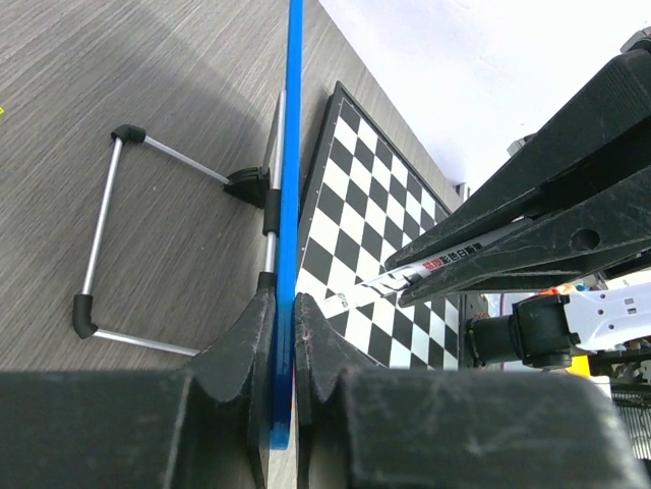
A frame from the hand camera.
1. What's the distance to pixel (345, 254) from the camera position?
44.7 cm.
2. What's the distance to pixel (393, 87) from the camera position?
72.1 cm.
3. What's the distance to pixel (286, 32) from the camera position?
52.0 cm.
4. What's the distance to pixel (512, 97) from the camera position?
70.3 cm.
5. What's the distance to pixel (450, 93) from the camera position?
71.5 cm.
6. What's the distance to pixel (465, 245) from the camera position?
19.7 cm.
